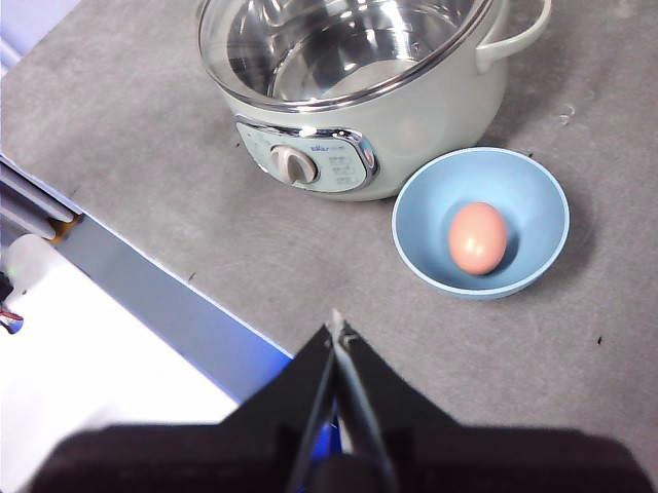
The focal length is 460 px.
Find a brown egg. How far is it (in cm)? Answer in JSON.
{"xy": [478, 236], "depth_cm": 34.0}
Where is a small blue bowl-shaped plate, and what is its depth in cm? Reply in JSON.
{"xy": [526, 196], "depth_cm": 35.4}
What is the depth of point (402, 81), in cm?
30.1
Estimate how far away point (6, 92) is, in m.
0.697
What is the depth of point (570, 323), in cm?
33.3
